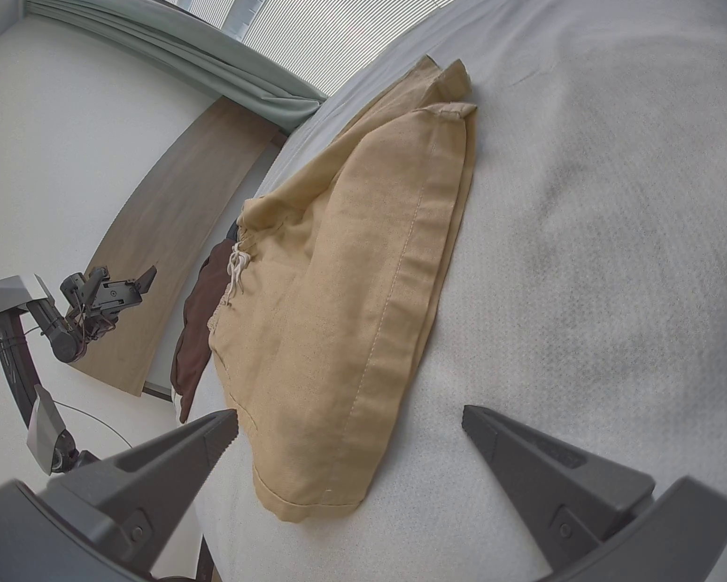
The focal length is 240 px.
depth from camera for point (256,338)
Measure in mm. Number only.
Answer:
219
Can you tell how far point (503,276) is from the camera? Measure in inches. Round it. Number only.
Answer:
4
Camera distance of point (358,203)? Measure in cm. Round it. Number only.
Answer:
14
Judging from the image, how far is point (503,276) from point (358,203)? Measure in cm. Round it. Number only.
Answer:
9
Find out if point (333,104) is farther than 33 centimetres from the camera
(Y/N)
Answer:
Y
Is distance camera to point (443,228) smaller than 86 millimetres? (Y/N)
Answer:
N
